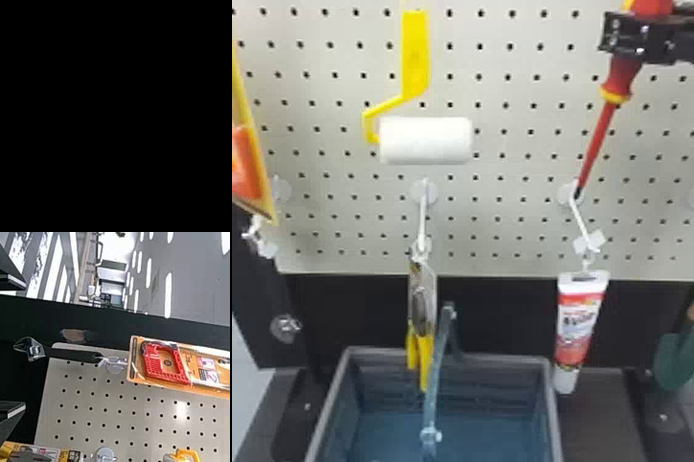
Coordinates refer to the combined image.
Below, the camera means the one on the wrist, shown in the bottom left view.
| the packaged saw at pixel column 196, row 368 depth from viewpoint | 0.393 metres |
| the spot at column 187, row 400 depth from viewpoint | 0.440 metres |
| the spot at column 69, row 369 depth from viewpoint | 0.443 metres |
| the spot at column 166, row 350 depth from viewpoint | 0.411 metres |
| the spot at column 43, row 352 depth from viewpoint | 0.358 metres |
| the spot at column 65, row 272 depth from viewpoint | 3.141 metres |
